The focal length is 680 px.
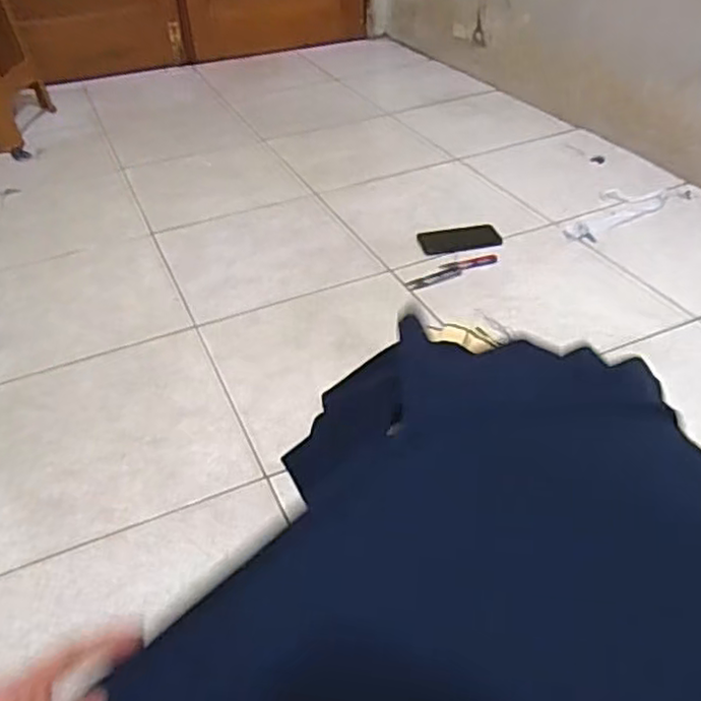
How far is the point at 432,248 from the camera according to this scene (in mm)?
1391

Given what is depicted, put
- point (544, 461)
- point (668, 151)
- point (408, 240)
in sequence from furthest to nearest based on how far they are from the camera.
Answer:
point (668, 151)
point (408, 240)
point (544, 461)

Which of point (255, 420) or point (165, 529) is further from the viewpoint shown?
point (255, 420)

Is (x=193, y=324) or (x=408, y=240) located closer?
(x=193, y=324)

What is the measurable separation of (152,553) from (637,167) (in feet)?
4.59

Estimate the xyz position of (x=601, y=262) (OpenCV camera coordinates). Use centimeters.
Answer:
(48.9, -17.1, 132.7)

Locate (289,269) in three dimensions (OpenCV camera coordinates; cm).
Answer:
(-12.1, -15.9, 134.6)

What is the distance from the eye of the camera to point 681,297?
1250 mm

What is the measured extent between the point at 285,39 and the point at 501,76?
30.44 inches

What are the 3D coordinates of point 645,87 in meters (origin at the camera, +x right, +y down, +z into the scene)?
(0.680, -0.605, 1.571)

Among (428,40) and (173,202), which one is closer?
(173,202)

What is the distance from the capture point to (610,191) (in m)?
1.52

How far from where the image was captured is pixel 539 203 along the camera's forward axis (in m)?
1.51

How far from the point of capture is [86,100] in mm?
1960

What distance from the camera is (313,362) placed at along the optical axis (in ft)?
3.68

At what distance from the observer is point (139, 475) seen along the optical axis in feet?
3.19

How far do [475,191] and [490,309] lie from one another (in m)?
0.44

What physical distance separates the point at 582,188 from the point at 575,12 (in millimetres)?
466

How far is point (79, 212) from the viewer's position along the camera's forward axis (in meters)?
1.52

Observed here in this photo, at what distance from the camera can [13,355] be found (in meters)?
1.16

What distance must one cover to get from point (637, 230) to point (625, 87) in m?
0.45

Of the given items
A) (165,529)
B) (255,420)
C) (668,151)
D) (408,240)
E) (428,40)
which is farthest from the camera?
(428,40)

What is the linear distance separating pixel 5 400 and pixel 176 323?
0.30 meters
